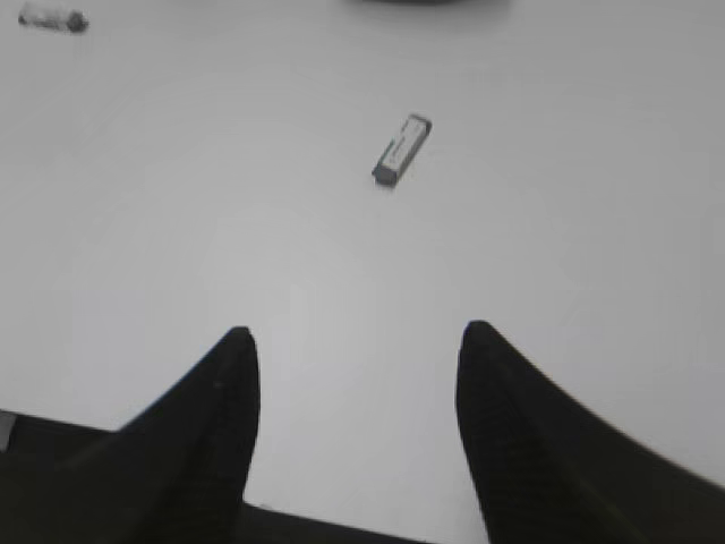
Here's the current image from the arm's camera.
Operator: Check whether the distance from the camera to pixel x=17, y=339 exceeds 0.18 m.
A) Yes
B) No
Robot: A) Yes
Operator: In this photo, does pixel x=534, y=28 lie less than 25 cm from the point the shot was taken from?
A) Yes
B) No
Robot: B) No
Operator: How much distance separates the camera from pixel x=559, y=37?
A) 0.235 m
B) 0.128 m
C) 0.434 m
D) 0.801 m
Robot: C) 0.434 m
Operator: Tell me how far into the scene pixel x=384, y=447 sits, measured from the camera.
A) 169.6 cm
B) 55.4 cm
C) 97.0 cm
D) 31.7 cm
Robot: D) 31.7 cm
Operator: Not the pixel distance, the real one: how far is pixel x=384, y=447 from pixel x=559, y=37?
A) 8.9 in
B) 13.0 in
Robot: B) 13.0 in
